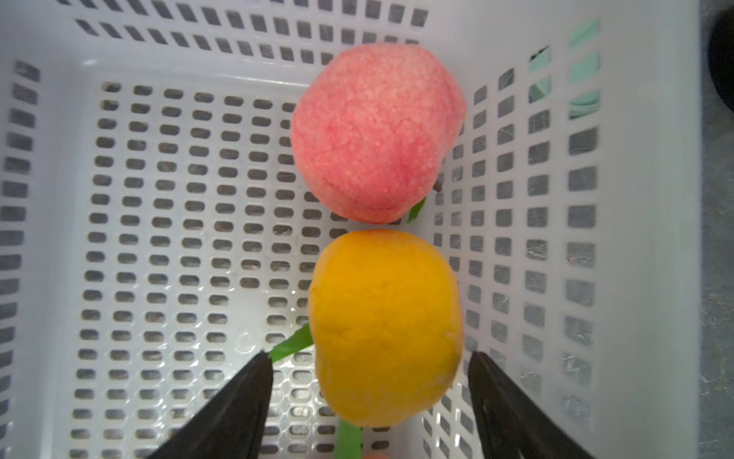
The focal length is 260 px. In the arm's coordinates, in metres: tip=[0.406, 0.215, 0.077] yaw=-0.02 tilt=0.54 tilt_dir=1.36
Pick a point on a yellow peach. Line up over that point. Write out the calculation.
Yellow peach: at (385, 329)
Going straight down, the gripper lands at: (370, 369)
Gap right in the image ≈ 0.005 m
Gap up in the image ≈ 0.016 m
Image right, in the arm's axes = (cos(yaw), sin(yaw)) = (cos(-0.02), sin(-0.02)) = (1.000, -0.020)
Image up, in the arm's axes = (-sin(yaw), cos(yaw)) = (0.020, 1.000)
Move = gap right · image right + gap up · image up = 0.005 · (1.000, -0.020) + 0.016 · (0.020, 1.000) = (0.005, 0.016) m
Goal = tip + move = (0.406, 0.215) + (0.005, 0.016) = (0.411, 0.231) m
Length of the move = √(0.005² + 0.016²) = 0.017 m
Lined up to begin with (within 0.02 m)? 0.017 < 0.02, so yes
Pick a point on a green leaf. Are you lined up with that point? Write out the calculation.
Green leaf: at (292, 343)
Going straight down, the gripper lands at: (370, 369)
Gap right in the image ≈ -0.035 m
Gap up in the image ≈ -0.005 m, after correcting for the viewing angle (in raw pixels, the point is above the landing spot)
Image right, in the arm's axes = (cos(yaw), sin(yaw)) = (cos(-0.02), sin(-0.02)) = (1.000, -0.020)
Image up, in the arm's axes = (-sin(yaw), cos(yaw)) = (0.020, 1.000)
Move = gap right · image right + gap up · image up = -0.035 · (1.000, -0.020) + (-0.005) · (0.020, 1.000) = (-0.035, -0.004) m
Goal = tip + move = (0.406, 0.215) + (-0.035, -0.004) = (0.371, 0.211) m
Length of the move = √((-0.035)² + (-0.004)²) = 0.035 m
Lined up (within 0.02 m)? 0.035 ≥ 0.02, so no
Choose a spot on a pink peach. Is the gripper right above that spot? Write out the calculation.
Pink peach: at (377, 131)
Going straight down, the gripper lands at: (370, 369)
Gap right in the image ≈ 0.000 m
Gap up in the image ≈ 0.079 m
Image right, in the arm's axes = (cos(yaw), sin(yaw)) = (cos(-0.02), sin(-0.02)) = (1.000, -0.020)
Image up, in the arm's axes = (-sin(yaw), cos(yaw)) = (0.020, 1.000)
Move = gap right · image right + gap up · image up = 0.000 · (1.000, -0.020) + 0.079 · (0.020, 1.000) = (0.002, 0.079) m
Goal = tip + move = (0.406, 0.215) + (0.002, 0.079) = (0.408, 0.294) m
Length of the move = √(0.002² + 0.079²) = 0.079 m
Lined up (within 0.02 m)? 0.079 ≥ 0.02, so no
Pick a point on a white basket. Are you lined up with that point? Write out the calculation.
White basket: at (643, 199)
Going straight down, the gripper lands at: (370, 369)
Gap right in the image ≈ 0.063 m
Gap up in the image ≈ 0.054 m
Image right, in the arm's axes = (cos(yaw), sin(yaw)) = (cos(-0.02), sin(-0.02)) = (1.000, -0.020)
Image up, in the arm's axes = (-sin(yaw), cos(yaw)) = (0.020, 1.000)
Move = gap right · image right + gap up · image up = 0.063 · (1.000, -0.020) + 0.054 · (0.020, 1.000) = (0.064, 0.053) m
Goal = tip + move = (0.406, 0.215) + (0.064, 0.053) = (0.470, 0.268) m
Length of the move = √(0.064² + 0.053²) = 0.083 m
Lined up (within 0.02 m)? 0.083 ≥ 0.02, so no
